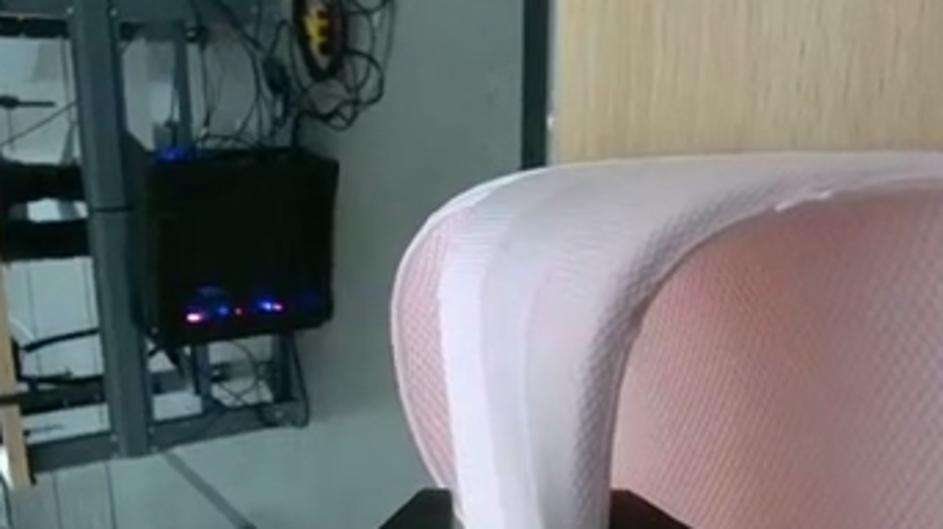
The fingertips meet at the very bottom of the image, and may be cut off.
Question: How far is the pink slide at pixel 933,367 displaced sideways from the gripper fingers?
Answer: 5.9 cm right

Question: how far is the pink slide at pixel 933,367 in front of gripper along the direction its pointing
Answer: 1.8 cm

